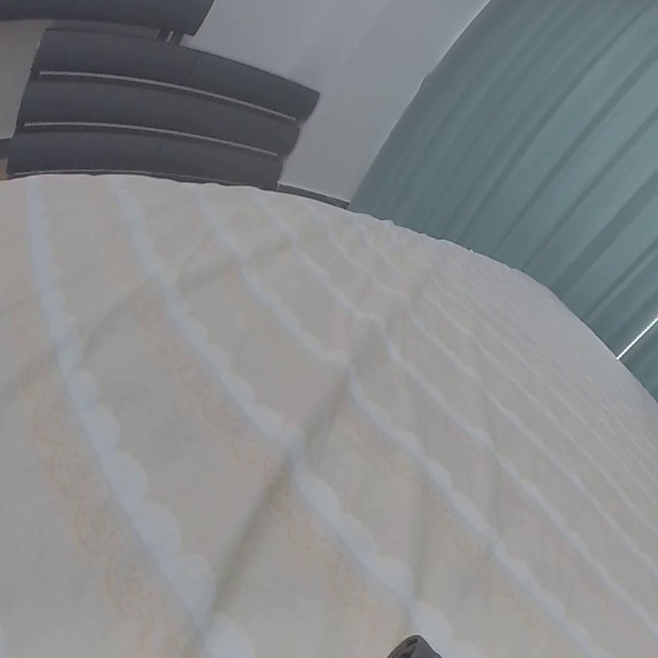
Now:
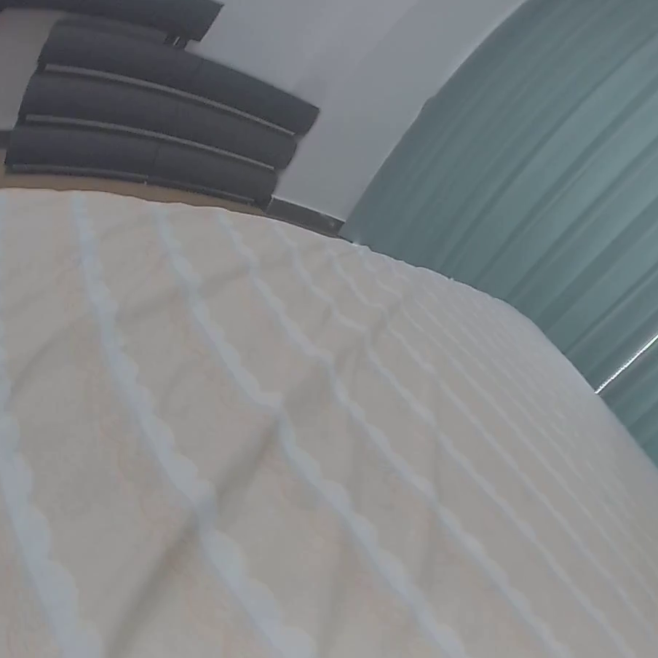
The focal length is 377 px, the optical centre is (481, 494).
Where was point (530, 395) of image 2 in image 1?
[559, 358]
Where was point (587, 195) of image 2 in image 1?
[596, 162]
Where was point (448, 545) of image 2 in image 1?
[511, 489]
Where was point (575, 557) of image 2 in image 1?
[620, 506]
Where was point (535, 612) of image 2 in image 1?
[592, 552]
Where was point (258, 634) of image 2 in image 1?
[356, 564]
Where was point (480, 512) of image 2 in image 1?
[533, 461]
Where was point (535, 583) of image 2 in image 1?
[589, 526]
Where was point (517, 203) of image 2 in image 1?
[525, 173]
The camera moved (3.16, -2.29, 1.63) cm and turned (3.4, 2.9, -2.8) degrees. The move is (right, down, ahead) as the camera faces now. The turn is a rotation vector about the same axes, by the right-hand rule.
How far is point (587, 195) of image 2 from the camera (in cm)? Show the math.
Match in image 1: (596, 162)
Lens distortion: too large to triangulate
Depth by eye ≈ 127.8 cm
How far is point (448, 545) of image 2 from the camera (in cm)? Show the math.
Match in image 1: (511, 489)
Lens distortion: small
Without the rotation = (511, 489) rotated by (-3.4, -2.9, 2.8) degrees = (492, 512)
Parallax in x = 492 - 448 = 44 px
Pixels from centre = 492 - 481 = 11 px
Depth = (focal length * move right - pixels from centre * move ahead) / parallax = (377 * 3.16 - 11 * 1.63) / 44 = (1191.32 - 17.93) / 44 = 1173.39 / 44 = 26.7 cm
